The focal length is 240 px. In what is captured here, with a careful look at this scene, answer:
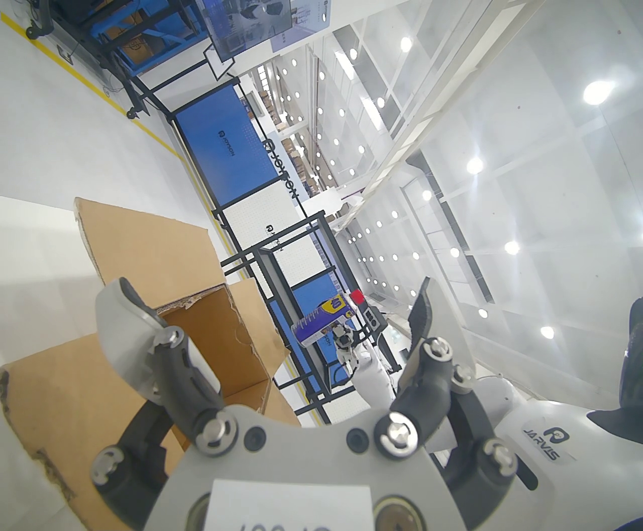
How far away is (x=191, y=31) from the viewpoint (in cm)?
228.1

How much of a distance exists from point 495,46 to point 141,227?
524.2 cm

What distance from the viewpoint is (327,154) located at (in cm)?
641.1

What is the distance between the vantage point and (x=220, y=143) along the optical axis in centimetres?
321.6

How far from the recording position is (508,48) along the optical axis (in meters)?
3.191

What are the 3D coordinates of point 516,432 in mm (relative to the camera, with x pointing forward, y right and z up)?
(387, 363, -283)

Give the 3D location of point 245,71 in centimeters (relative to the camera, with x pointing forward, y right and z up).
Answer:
(306.1, -82.0, 262.5)

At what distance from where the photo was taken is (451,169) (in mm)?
4764

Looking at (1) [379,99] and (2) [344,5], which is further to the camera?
(1) [379,99]

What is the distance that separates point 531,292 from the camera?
438.5 cm

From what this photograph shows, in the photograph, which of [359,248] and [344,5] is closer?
[344,5]

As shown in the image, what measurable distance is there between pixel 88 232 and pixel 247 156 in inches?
133.85

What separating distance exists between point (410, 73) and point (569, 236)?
3.847m

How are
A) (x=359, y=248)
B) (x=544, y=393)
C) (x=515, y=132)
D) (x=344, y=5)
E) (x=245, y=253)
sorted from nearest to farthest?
(x=245, y=253) → (x=344, y=5) → (x=515, y=132) → (x=544, y=393) → (x=359, y=248)

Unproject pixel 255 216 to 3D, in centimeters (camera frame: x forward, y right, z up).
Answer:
(322.5, -69.7, 70.9)

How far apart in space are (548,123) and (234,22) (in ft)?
14.652

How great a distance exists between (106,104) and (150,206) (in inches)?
38.23

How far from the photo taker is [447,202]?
512.3cm

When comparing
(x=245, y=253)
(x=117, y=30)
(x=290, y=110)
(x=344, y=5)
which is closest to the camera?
(x=245, y=253)

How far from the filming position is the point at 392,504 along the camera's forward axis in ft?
0.155

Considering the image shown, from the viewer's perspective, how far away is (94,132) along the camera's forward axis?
157.3 cm

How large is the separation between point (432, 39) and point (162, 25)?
3811mm

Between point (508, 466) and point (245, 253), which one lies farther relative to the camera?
point (245, 253)
